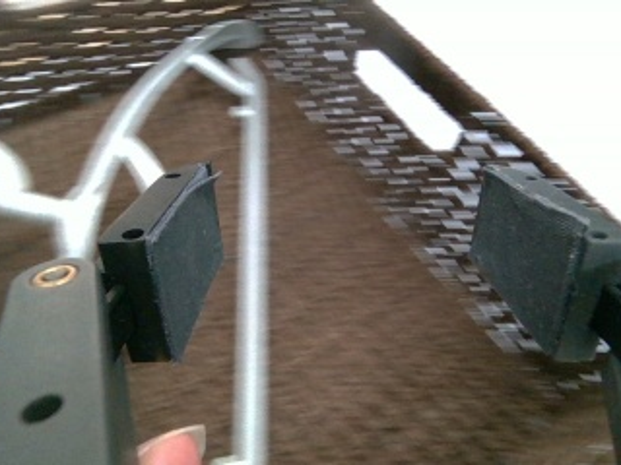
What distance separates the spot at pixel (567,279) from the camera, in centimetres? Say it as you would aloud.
Eight centimetres
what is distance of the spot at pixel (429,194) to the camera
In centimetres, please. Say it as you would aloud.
Twenty-five centimetres
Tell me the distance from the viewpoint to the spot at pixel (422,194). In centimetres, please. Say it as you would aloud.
Twenty-six centimetres
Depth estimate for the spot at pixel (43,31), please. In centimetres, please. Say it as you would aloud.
Twenty-eight centimetres
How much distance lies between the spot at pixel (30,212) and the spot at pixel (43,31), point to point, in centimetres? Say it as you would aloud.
Twelve centimetres
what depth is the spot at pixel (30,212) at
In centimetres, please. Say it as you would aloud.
Twenty-six centimetres
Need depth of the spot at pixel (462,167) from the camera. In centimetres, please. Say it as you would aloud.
Twenty-two centimetres
